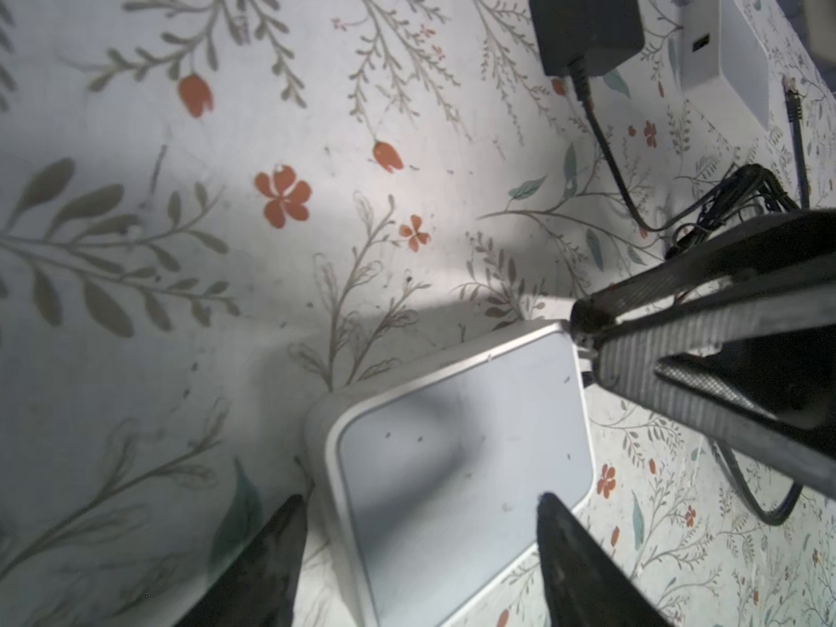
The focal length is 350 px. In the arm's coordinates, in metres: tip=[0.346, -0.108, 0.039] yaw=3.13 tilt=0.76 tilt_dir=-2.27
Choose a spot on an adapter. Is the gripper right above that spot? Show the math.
Adapter: at (592, 38)
Going straight down, the gripper lands at: (409, 510)
Gap right in the picture ≈ 0.090 m
Gap up in the picture ≈ 0.170 m
Picture right, in the arm's axes = (cos(yaw), sin(yaw)) = (cos(3.13), sin(3.13)) = (-1.000, 0.012)
Picture up, in the arm's axes = (-sin(yaw), cos(yaw)) = (-0.012, -1.000)
Move = gap right × picture right + gap up × picture up = 0.090 × (-1.000, 0.012) + 0.170 × (-0.012, -1.000) = (-0.092, -0.169) m
New position = tip + move = (0.346, -0.108) + (-0.092, -0.169) = (0.254, -0.277) m
Distance to move = √((-0.092)² + (-0.169)²) = 0.192 m
Lined up (within 0.02 m)? 0.192 ≥ 0.02, so no
